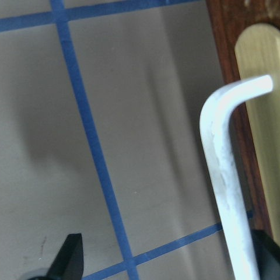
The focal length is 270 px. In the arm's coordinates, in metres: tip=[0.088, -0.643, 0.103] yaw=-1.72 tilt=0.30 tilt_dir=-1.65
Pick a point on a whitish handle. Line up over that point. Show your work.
Whitish handle: at (222, 175)
Going straight down, the gripper lands at: (123, 191)
Error right in the image ≈ 0.020 m
Error up in the image ≈ 0.042 m
Image right, in the arm's axes = (cos(yaw), sin(yaw)) = (cos(-1.72), sin(-1.72)) = (-0.149, -0.989)
Image up, in the arm's axes = (-sin(yaw), cos(yaw)) = (0.989, -0.149)
Move = error right × image right + error up × image up = 0.020 × (-0.149, -0.989) + 0.042 × (0.989, -0.149) = (0.039, -0.026) m
Goal = tip + move = (0.088, -0.643) + (0.039, -0.026) = (0.127, -0.669) m
Distance to move = √(0.039² + (-0.026)²) = 0.047 m
Already lined up (within 0.02 m)? 0.047 ≥ 0.02, so no
